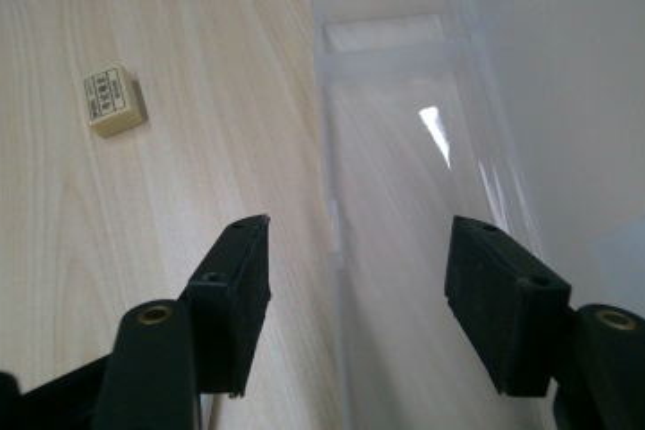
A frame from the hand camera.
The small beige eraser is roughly 23 mm across.
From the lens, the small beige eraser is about 188 mm away.
